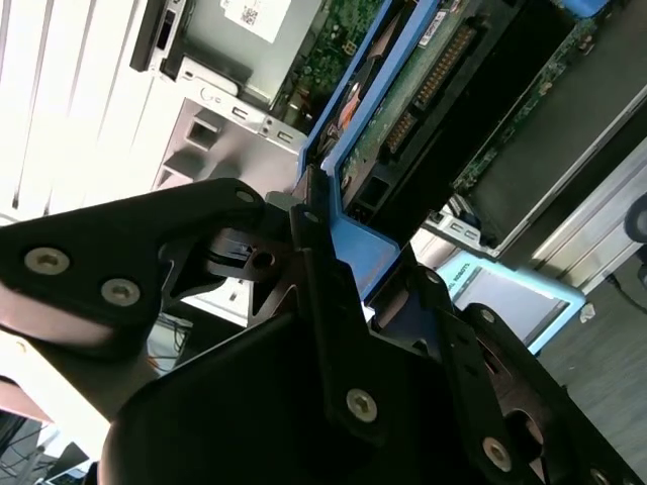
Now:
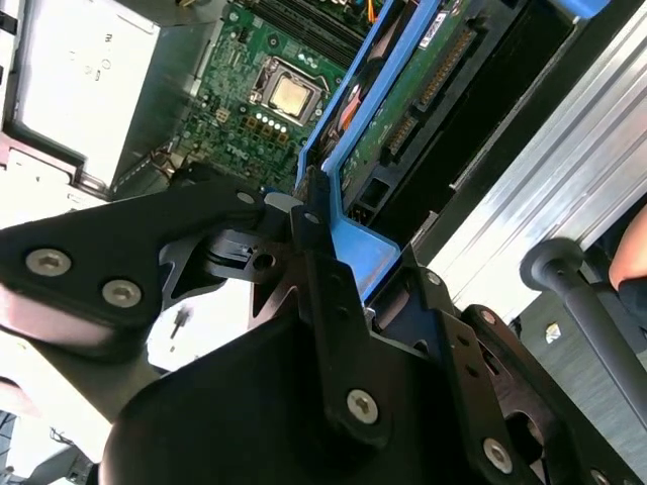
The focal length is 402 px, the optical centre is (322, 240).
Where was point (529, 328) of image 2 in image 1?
hidden
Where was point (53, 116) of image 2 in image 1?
[227, 20]
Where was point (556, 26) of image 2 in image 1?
on the gripper
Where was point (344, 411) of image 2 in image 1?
on the gripper
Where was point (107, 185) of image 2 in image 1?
[270, 100]
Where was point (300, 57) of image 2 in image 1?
out of view
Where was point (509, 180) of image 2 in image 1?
hidden
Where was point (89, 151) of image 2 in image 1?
[258, 60]
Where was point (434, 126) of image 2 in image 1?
moved
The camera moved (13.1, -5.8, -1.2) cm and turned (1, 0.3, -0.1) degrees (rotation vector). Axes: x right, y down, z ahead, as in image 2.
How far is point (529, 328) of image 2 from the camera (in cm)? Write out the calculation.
Match in image 1: hidden, so can't triangulate
Depth ≈ 168.4 cm
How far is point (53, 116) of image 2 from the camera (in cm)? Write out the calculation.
Match in image 1: (227, 20)
Lens distortion: small
With the camera's turn undone = (227, 20) rotated by (-1, -0.3, 0.1) degrees = (226, 29)
Shift in x = 226 - 53 = 173 px
Pixels from centre = 226 - 322 = -96 px
Depth = (focal length * move right - pixels from centre * move ahead) / shift = (402 * 13.1 - (-96) * (-1.2)) / 173 = (5266.2 - 115.2) / 173 = 5151 / 173 = 29.8 cm
